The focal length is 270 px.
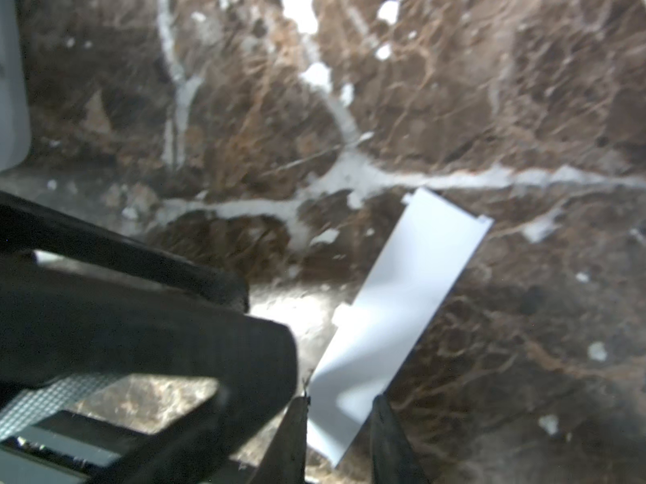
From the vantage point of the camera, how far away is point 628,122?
0.070 metres

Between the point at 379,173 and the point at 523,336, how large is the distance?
67 millimetres

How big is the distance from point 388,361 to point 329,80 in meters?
0.090

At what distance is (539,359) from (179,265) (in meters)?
0.119

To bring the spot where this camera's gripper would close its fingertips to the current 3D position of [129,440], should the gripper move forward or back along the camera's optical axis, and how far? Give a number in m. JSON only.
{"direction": "forward", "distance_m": 0.036}

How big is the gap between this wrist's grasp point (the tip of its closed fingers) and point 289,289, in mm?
41

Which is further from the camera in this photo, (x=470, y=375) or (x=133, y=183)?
(x=133, y=183)

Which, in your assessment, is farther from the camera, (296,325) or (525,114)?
(296,325)

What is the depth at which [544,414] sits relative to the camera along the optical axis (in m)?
0.083

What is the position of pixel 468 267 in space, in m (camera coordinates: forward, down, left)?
(0.084, 0.008, -0.047)

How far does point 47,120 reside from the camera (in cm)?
11.8

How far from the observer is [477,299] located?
85mm

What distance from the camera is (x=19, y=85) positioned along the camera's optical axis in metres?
0.117

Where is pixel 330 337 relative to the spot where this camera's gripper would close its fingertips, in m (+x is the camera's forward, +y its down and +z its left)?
(0.004, -0.020, 0.003)

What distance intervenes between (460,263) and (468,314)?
1.6cm

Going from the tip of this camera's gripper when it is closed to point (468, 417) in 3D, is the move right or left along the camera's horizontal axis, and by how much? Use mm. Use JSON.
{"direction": "right", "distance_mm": 44}

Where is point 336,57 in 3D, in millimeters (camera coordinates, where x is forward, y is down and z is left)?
(88, -55, -5)

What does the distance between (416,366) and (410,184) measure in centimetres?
5.8

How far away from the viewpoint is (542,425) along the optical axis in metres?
0.083

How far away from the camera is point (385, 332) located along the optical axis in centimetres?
9.2

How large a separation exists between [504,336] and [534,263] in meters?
0.023

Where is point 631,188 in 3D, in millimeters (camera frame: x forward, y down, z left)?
(72, -14, -87)

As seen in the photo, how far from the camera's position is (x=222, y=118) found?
100 millimetres

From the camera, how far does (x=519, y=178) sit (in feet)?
0.257
